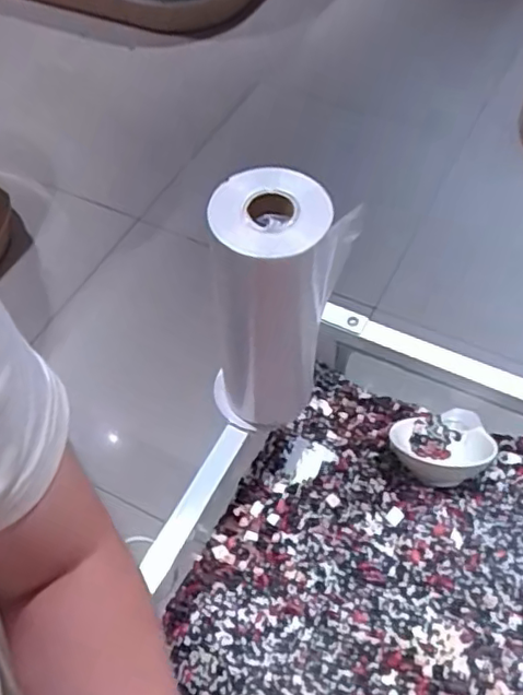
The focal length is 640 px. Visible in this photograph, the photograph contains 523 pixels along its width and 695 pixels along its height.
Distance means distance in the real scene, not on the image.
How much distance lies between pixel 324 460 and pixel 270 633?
20.0 cm

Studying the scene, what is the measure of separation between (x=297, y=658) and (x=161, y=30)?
7.324 ft

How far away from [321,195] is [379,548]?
345mm

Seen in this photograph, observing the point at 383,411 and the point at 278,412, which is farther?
the point at 383,411

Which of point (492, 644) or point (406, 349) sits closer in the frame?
point (492, 644)

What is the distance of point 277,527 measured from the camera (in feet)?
2.205

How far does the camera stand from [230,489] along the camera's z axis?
69.6cm

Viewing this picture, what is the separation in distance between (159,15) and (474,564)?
2.190 m

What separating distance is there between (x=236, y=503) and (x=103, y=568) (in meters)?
0.340

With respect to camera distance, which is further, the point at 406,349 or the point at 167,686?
the point at 406,349

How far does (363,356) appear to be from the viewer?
74.4 centimetres

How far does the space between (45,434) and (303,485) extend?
429 millimetres

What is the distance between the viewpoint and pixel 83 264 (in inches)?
80.18

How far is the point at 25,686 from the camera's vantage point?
34.3 centimetres

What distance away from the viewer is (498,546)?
606 mm

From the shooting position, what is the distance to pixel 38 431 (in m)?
0.311

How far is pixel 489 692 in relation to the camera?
51.5 centimetres

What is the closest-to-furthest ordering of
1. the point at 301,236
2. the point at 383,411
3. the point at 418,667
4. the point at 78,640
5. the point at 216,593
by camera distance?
the point at 78,640 < the point at 301,236 < the point at 418,667 < the point at 216,593 < the point at 383,411

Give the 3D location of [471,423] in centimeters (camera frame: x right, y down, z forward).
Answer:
(23.5, 8.6, 72.1)

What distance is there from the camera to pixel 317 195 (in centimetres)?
46.6

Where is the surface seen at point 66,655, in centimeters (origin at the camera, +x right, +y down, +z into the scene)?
(-10.4, 16.5, 33.7)

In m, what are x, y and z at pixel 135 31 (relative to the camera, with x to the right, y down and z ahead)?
(-0.448, -1.121, 2.302)

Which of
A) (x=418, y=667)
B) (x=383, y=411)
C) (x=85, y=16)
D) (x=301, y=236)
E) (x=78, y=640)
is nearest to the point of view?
(x=78, y=640)
